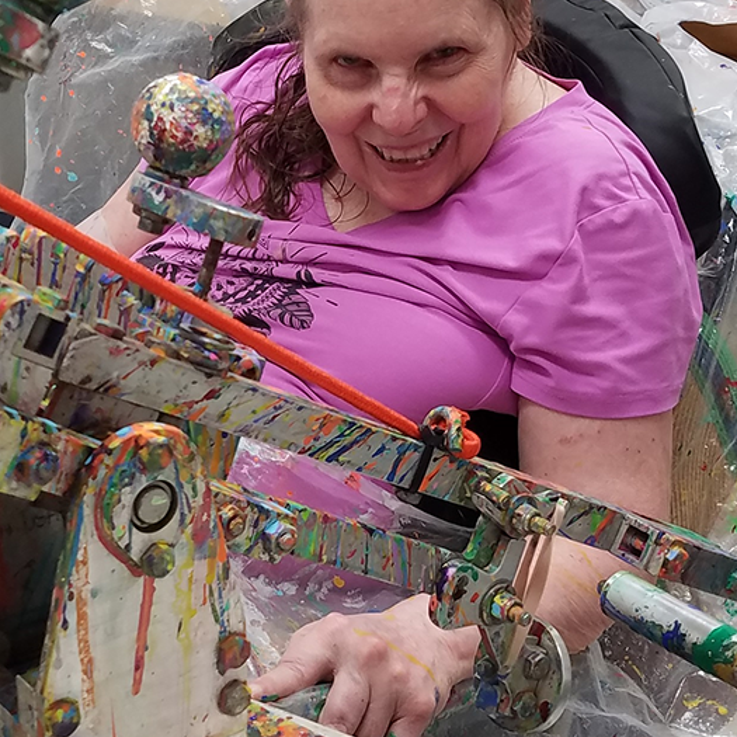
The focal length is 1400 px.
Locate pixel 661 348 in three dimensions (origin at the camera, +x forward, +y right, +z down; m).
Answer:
(1.14, 0.23, -0.02)

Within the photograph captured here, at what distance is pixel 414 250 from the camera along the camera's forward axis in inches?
48.6

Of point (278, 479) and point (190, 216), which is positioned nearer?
point (190, 216)

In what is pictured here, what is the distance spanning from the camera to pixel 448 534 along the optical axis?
2.92ft

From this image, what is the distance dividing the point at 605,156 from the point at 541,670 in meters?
0.58

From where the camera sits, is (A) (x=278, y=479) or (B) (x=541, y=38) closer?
(A) (x=278, y=479)

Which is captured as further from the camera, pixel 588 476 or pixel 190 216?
pixel 588 476

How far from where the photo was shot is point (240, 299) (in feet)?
4.19

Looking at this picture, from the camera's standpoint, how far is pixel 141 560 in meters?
0.56

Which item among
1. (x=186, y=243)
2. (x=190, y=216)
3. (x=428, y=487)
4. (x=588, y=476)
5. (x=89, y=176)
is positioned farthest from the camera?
(x=89, y=176)

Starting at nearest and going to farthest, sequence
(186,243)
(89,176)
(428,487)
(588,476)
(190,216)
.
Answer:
(190,216) < (428,487) < (588,476) < (186,243) < (89,176)

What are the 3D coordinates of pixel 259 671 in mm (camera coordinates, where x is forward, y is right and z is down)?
(892, -70, 192)

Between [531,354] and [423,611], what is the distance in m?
0.31

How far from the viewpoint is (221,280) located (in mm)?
1298

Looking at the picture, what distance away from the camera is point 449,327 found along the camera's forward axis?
1.19 m

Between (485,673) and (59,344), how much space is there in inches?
12.7

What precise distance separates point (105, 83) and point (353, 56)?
75 cm

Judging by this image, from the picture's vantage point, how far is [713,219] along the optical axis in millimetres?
1285

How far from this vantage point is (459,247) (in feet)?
3.98

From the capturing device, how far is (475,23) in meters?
1.10

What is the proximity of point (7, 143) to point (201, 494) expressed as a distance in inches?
80.8

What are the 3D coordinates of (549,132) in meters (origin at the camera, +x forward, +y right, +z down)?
(1.20, 0.15, -0.20)

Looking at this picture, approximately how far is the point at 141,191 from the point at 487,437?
2.34ft
